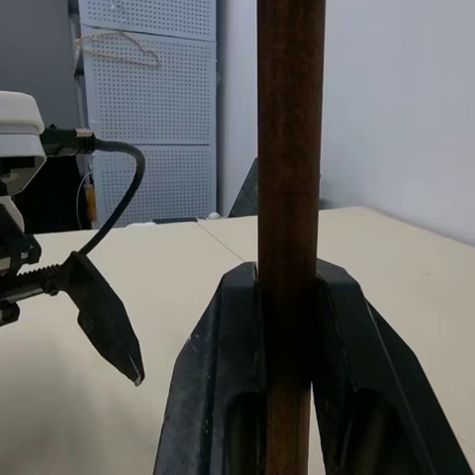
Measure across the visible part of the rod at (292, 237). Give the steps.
Physical size ≈ 1.1 cm
Endpoints: (258, 237), (316, 237)
Size in pixels = 316 - 258 = 58 px
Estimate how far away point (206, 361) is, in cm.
6.3
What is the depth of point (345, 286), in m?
0.076
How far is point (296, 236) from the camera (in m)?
0.075
